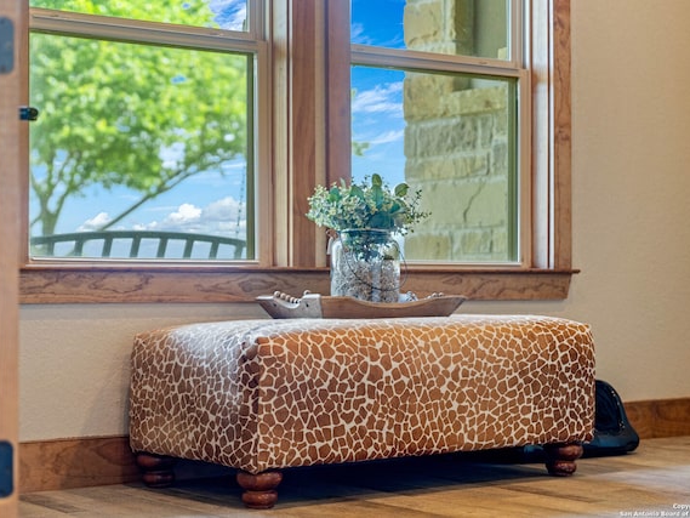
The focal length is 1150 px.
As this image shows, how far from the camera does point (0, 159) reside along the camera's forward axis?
1839mm

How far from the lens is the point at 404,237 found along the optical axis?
442cm

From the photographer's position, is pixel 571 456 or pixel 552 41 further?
pixel 552 41

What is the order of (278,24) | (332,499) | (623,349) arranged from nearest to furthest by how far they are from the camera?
(332,499) < (278,24) < (623,349)

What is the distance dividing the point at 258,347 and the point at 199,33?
52.7 inches

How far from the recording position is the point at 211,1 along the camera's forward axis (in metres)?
4.00

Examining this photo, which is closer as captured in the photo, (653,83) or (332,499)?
(332,499)

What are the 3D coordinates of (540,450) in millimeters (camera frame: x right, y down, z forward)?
(691, 678, 4064)

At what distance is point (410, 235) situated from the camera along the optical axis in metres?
4.45

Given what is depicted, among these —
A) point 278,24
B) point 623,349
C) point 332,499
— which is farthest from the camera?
point 623,349

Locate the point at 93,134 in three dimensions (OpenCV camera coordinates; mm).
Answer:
(-819, -407, 3736)

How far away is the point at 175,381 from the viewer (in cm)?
340

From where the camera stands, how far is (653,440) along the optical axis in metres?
4.82

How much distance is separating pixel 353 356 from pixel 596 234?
1.87 m

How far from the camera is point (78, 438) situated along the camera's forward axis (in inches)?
142

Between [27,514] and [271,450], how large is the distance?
69cm

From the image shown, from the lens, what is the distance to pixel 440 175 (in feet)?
14.8

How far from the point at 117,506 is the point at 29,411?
50 cm

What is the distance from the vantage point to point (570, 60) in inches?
185

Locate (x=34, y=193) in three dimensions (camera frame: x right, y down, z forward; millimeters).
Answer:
(-989, -209, 3647)

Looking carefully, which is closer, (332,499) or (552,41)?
(332,499)

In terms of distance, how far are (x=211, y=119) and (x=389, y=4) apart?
3.01ft

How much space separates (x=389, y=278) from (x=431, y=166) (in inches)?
35.3
